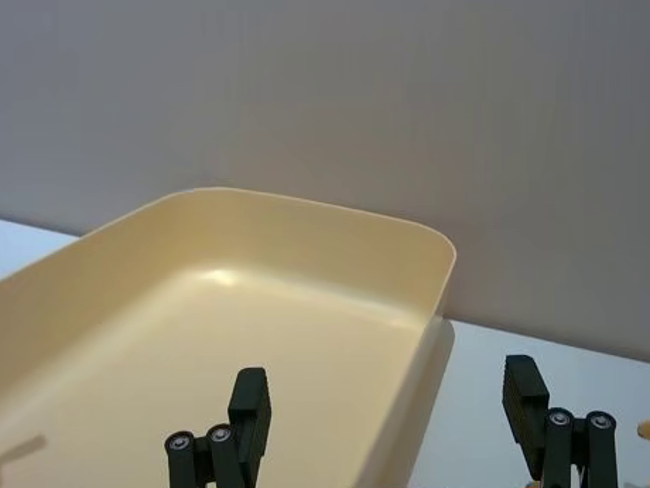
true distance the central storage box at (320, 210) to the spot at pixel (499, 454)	0.226 m
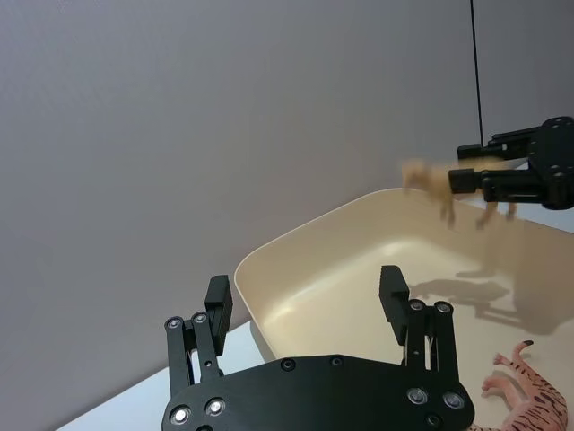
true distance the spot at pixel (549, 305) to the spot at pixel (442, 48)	0.317 m
